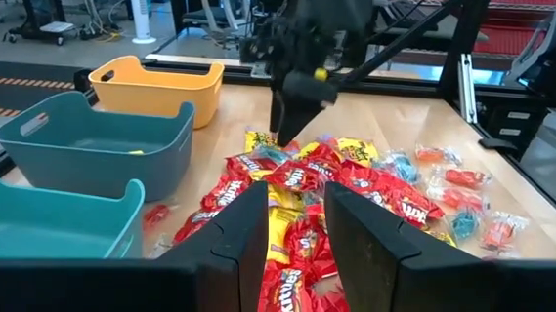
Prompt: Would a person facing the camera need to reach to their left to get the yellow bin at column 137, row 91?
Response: no

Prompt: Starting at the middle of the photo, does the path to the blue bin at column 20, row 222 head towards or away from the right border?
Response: away from

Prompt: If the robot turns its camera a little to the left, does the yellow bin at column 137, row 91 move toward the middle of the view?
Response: yes

